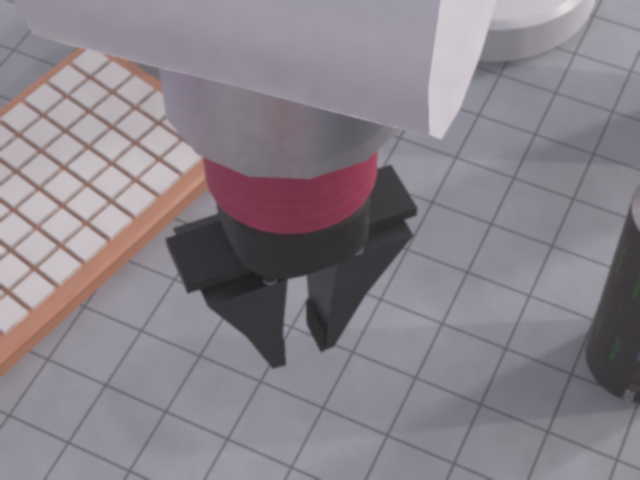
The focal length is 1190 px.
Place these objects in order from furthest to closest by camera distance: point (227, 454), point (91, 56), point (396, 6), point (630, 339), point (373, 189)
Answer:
point (91, 56) > point (227, 454) > point (630, 339) > point (373, 189) > point (396, 6)

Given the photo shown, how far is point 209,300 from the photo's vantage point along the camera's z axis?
427 millimetres

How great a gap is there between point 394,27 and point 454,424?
34.8 cm

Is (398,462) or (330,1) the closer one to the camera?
(330,1)

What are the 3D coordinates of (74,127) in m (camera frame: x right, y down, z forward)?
(-0.142, -0.065, 0.688)

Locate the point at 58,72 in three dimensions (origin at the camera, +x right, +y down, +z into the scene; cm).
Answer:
(-15.6, -10.0, 71.3)

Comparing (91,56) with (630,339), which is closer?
(630,339)

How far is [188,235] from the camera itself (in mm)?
437

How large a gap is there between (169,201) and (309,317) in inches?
7.20

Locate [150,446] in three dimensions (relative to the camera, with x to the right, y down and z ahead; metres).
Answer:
(-0.084, 0.102, 0.591)

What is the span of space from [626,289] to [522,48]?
23.4cm

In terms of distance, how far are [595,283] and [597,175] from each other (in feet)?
0.24

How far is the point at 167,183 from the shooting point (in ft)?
2.18

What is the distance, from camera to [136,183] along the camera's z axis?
66.4cm

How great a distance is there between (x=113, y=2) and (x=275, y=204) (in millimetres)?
103

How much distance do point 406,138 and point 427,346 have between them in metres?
0.14

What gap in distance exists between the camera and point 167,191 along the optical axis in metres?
0.66

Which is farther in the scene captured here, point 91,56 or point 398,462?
point 91,56

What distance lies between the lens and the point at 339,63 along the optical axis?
0.956 ft

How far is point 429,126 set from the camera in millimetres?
305

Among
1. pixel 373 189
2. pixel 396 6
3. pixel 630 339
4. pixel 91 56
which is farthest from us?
pixel 91 56

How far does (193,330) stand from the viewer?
0.63m

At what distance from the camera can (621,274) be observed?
531 millimetres
